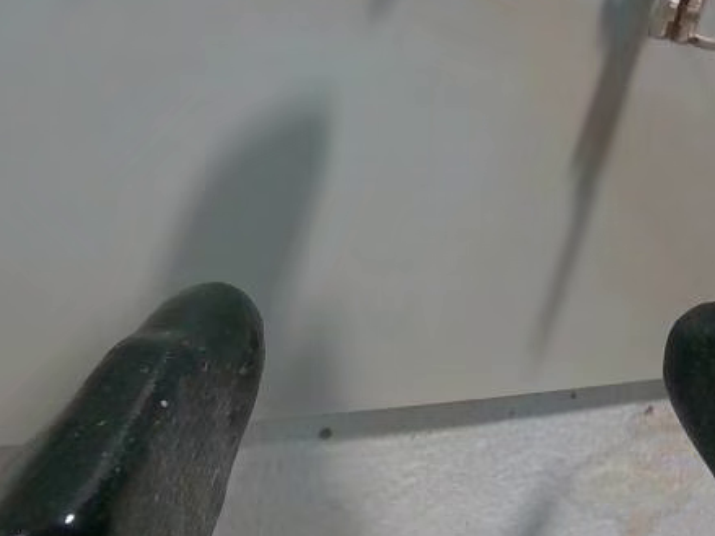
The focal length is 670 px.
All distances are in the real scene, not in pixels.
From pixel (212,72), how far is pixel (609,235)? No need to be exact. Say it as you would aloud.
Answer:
twelve centimetres
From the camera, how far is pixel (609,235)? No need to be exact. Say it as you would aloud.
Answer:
nineteen centimetres
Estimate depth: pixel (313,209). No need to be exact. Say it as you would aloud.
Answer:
seventeen centimetres
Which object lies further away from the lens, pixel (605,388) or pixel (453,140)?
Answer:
pixel (605,388)
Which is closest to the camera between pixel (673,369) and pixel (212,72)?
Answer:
pixel (673,369)
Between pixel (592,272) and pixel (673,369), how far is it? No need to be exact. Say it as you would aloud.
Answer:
ten centimetres
